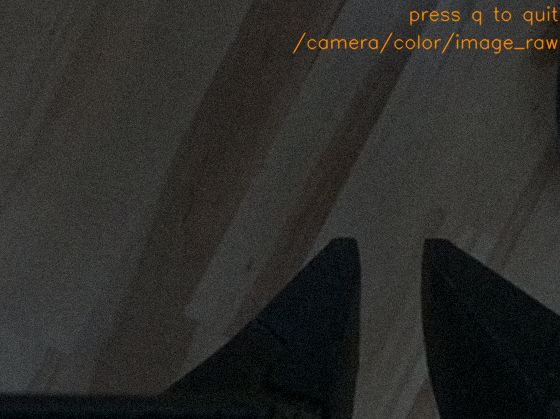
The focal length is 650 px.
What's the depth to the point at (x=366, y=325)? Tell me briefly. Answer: The point at (x=366, y=325) sits about 14.0 inches away.
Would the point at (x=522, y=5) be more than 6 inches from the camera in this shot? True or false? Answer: True
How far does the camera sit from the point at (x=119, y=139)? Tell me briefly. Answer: Maybe 13.9 inches.
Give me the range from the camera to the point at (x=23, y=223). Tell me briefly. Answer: 14.1 inches or so.
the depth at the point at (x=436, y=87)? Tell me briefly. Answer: 13.4 inches.
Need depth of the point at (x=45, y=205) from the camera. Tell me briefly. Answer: It's about 14.1 inches away.
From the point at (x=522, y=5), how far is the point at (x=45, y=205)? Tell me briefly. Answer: approx 11.0 inches
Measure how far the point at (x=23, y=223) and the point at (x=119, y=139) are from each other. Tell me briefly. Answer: Estimated: 2.7 inches.
